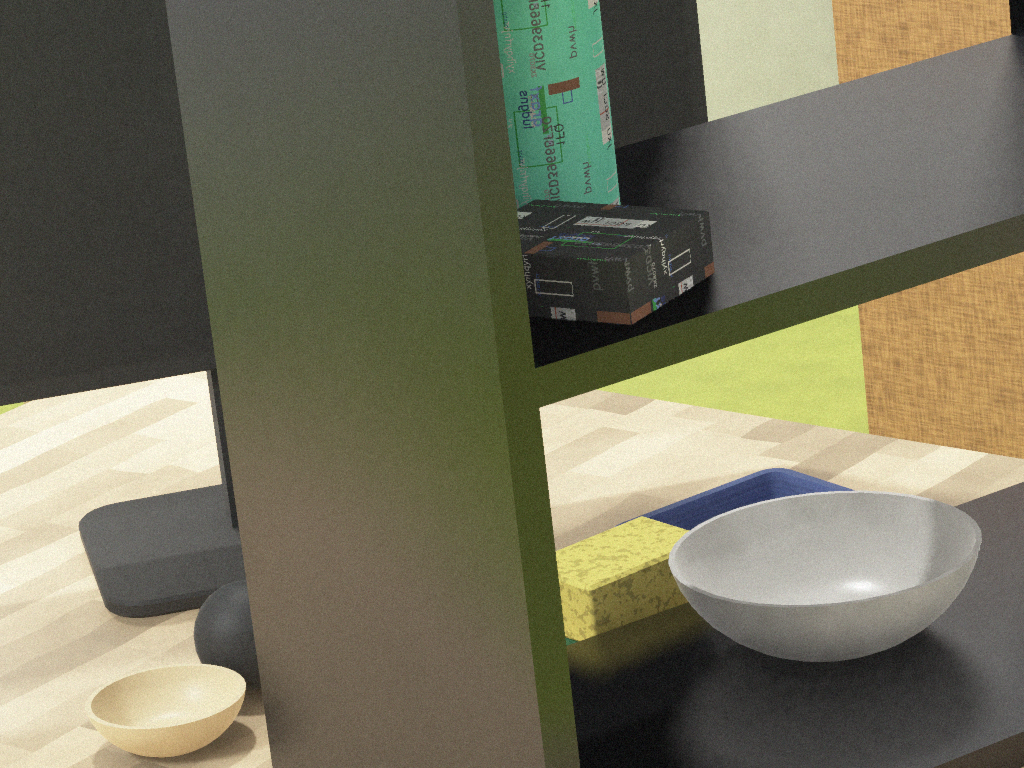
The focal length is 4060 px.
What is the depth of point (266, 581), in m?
1.93
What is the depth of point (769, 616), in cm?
196.5
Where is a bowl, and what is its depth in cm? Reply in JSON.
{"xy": [826, 569], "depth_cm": 208.9}
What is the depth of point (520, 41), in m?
1.83
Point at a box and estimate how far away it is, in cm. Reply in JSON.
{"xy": [610, 259], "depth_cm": 174.0}
